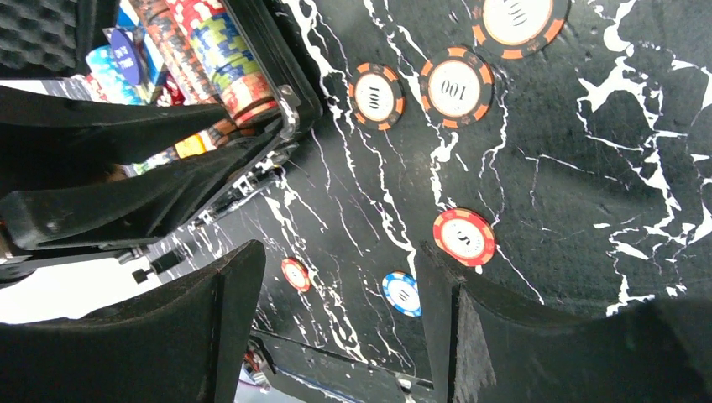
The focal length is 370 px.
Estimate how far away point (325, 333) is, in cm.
40.2
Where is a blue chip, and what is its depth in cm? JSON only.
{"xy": [399, 283], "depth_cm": 28.0}
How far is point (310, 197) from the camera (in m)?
0.307
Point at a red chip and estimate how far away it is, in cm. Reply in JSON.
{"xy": [463, 234], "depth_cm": 22.1}
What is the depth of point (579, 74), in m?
0.151
